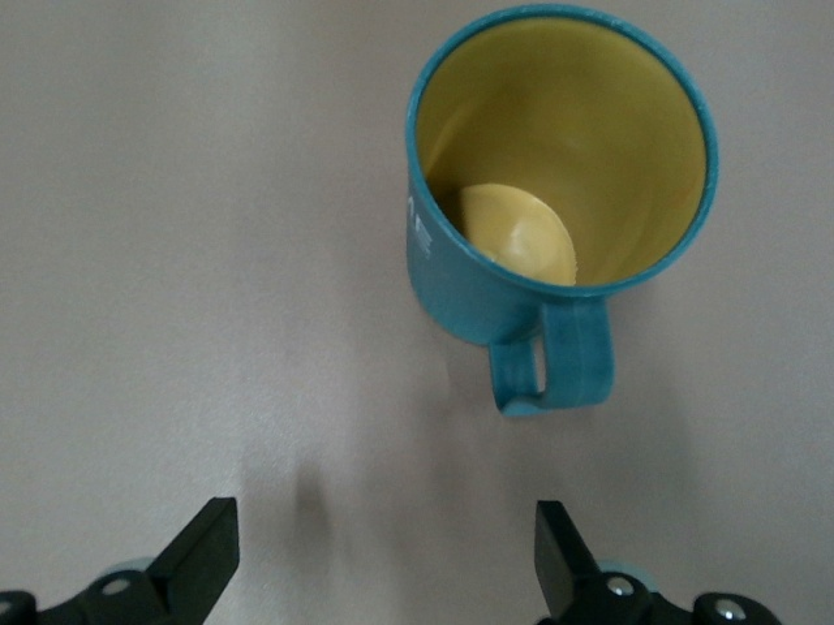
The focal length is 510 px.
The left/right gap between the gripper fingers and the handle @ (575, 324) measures 4.8 cm to the right.
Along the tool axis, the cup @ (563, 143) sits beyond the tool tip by 2.2 cm.
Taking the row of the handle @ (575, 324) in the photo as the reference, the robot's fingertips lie below it.
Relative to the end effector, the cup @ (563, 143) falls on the right.
